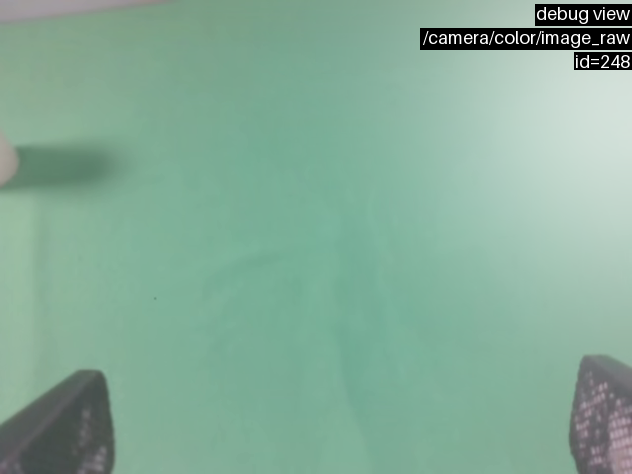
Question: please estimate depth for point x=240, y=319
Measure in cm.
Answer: Point x=240, y=319 sits about 39.2 centimeters away.

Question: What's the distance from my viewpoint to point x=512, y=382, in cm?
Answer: About 35.2 centimeters from the camera.

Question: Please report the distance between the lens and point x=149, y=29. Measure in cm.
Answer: Close to 60.3 centimeters.

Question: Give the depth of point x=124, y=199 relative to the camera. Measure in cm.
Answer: Roughly 46.4 centimeters.

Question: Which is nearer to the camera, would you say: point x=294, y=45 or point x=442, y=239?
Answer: It looks like point x=442, y=239 is nearer.

